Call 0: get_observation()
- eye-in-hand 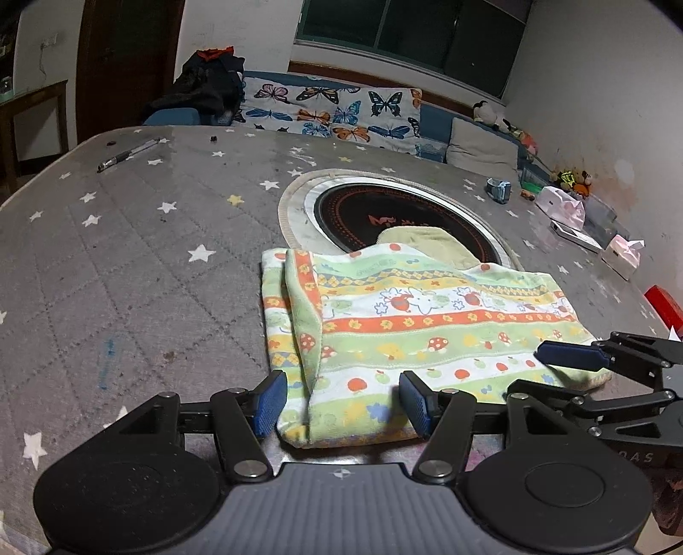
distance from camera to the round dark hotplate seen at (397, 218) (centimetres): 38.5
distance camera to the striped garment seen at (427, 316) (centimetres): 21.7
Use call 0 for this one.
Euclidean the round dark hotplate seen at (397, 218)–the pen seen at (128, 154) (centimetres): 42.3
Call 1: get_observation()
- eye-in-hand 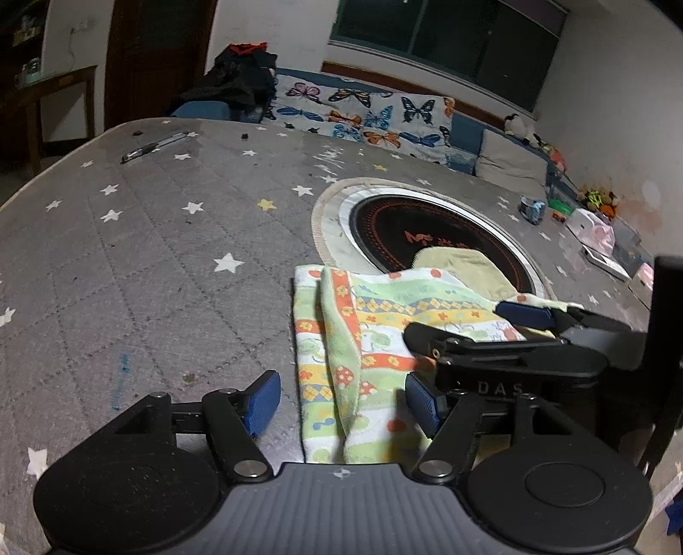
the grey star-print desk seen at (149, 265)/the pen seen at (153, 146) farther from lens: pen
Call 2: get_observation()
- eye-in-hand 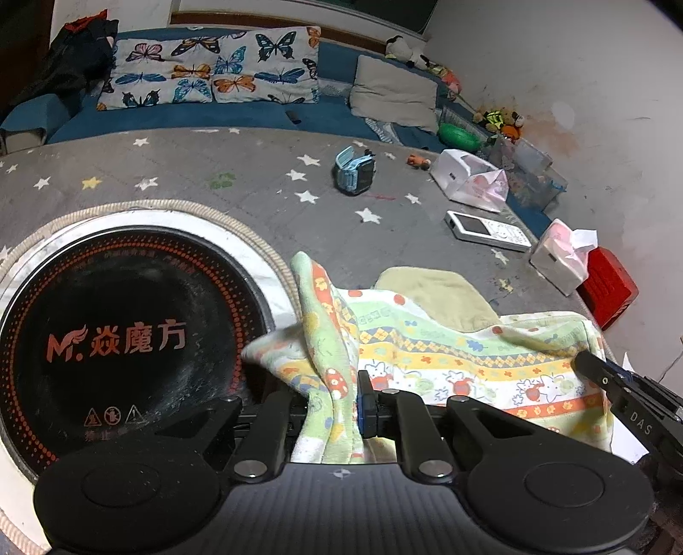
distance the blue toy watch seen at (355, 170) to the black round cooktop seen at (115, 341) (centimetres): 29.6
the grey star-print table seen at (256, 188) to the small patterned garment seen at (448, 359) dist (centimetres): 25.5
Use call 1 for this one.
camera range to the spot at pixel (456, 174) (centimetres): 59.7
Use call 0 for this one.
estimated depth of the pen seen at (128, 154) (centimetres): 37.3
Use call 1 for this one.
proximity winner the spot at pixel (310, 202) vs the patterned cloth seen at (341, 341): patterned cloth seen at (341, 341)
